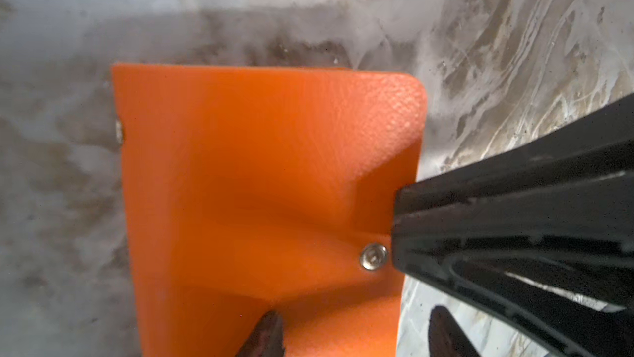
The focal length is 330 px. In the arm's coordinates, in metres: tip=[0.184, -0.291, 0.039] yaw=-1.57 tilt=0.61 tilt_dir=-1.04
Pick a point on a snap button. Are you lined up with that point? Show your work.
Snap button: pixel (374, 256)
Where the gripper would land if lowered vertically: (340, 319)
Error right in the picture ~ 0.009 m
Error up in the picture ~ 0.018 m
Picture right, in the arm's axes = (cos(yaw), sin(yaw)) = (cos(-1.57), sin(-1.57)) = (0.001, -1.000)
Picture up, in the arm's axes = (-sin(yaw), cos(yaw)) = (1.000, 0.001)
Move = error right * picture right + error up * picture up = 0.009 * (0.001, -1.000) + 0.018 * (1.000, 0.001) = (0.018, -0.009) m
New position = tip + move = (0.184, -0.291) + (0.018, -0.009) = (0.202, -0.300) m
Length of the move = sqrt(0.018**2 + (-0.009)**2) = 0.02012 m
Lined up (within 0.02 m)? 0.02012 >= 0.02, so no
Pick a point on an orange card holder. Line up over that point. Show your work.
Orange card holder: pixel (266, 188)
Where the gripper would land if lowered vertically: (340, 319)
Error right in the picture ~ -0.020 m
Error up in the picture ~ 0.040 m
Picture right, in the arm's axes = (cos(yaw), sin(yaw)) = (cos(-1.57), sin(-1.57)) = (0.001, -1.000)
Picture up, in the arm's axes = (-sin(yaw), cos(yaw)) = (1.000, 0.001)
Move = error right * picture right + error up * picture up = -0.020 * (0.001, -1.000) + 0.040 * (1.000, 0.001) = (0.040, 0.020) m
New position = tip + move = (0.184, -0.291) + (0.040, 0.020) = (0.224, -0.271) m
Length of the move = sqrt(0.040**2 + 0.020**2) = 0.045 m
Already lined up (within 0.02 m)? 0.045 >= 0.02, so no
